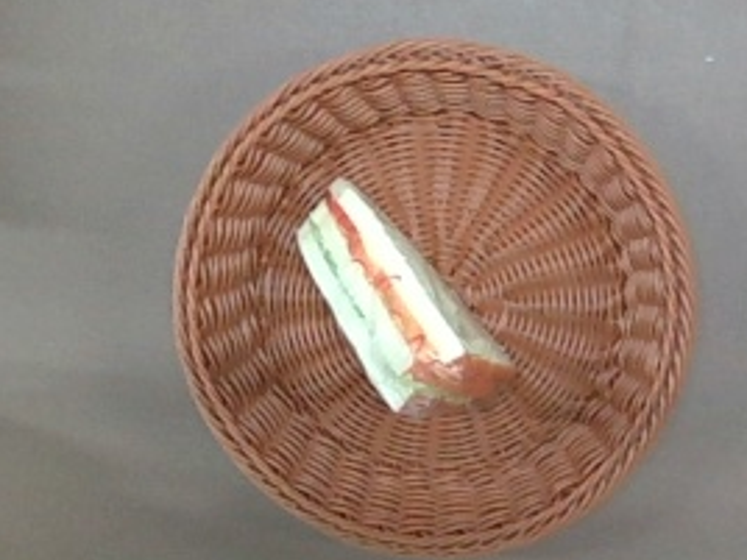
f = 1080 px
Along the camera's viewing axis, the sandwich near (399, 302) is 55.9 centimetres out.
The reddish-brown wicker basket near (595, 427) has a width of 29.0 centimetres.
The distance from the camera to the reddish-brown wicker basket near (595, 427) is 64.7 centimetres.
